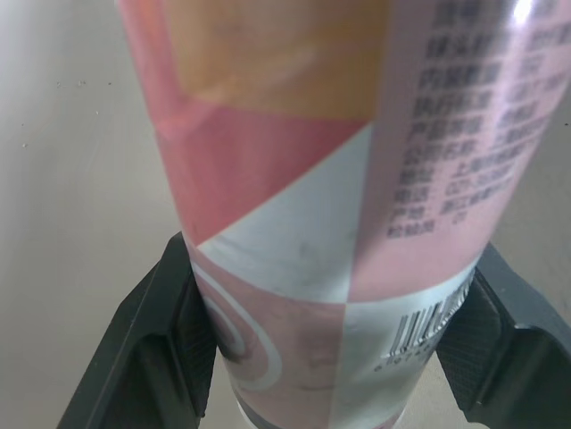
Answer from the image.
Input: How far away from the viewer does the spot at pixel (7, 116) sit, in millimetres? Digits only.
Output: 142
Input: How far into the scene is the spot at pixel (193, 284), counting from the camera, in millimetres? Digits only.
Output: 64
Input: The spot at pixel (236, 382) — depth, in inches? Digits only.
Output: 2.9
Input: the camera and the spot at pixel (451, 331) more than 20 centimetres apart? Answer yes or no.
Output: no
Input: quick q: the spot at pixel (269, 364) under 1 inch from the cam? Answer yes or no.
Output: no
